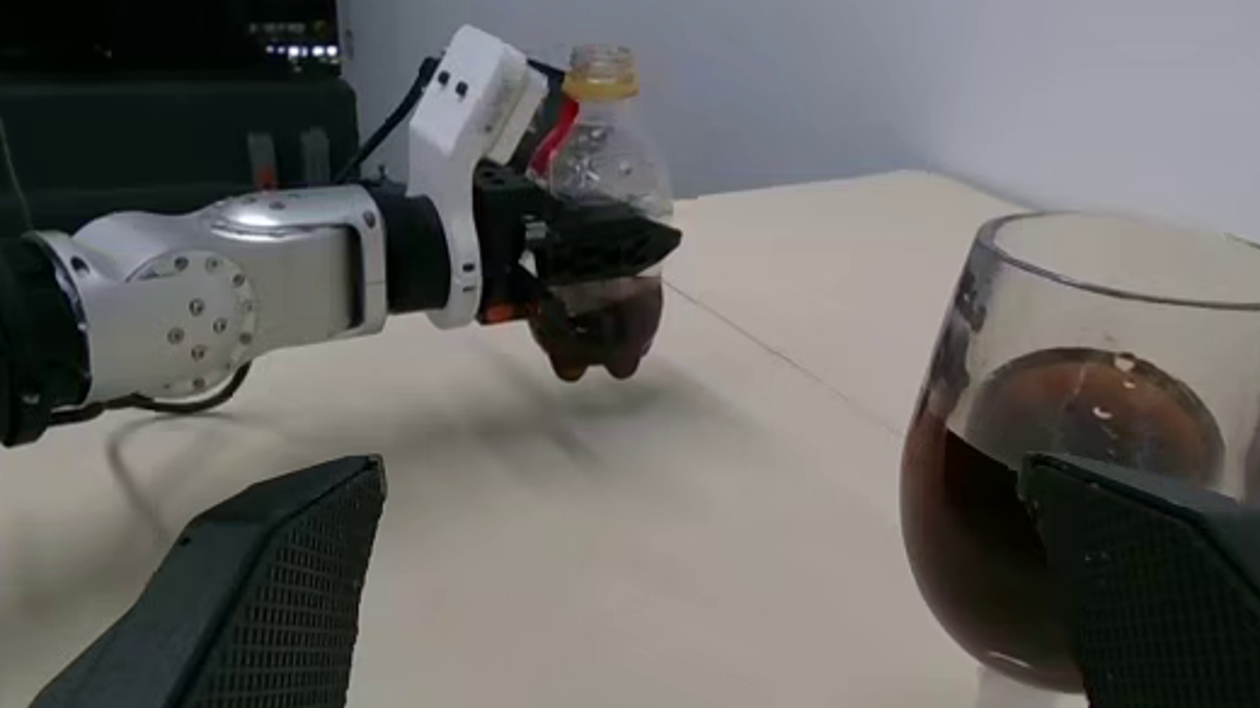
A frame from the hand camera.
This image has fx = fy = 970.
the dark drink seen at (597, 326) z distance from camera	447 mm
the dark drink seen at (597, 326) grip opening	60 mm
